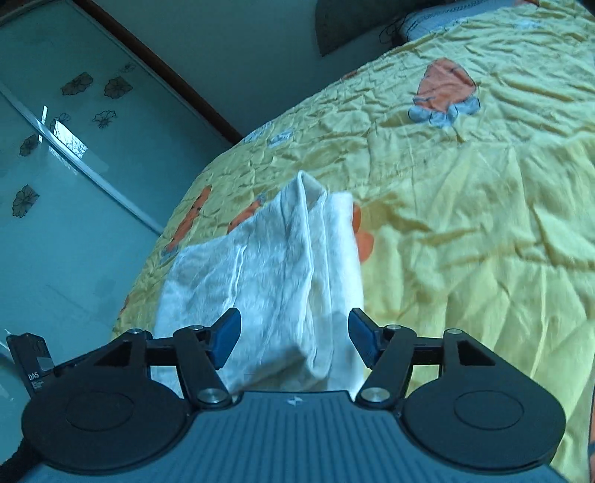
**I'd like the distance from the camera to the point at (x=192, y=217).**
Its depth is about 63.1 cm.

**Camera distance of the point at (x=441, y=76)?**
30.8 cm.

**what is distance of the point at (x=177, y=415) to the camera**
Estimated at 4.8 cm.

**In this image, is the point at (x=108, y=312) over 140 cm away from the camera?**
Nope

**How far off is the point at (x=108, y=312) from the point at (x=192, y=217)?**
Roughly 58.1 cm in a straight line.

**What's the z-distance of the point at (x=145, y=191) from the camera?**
It's about 110.4 cm away.

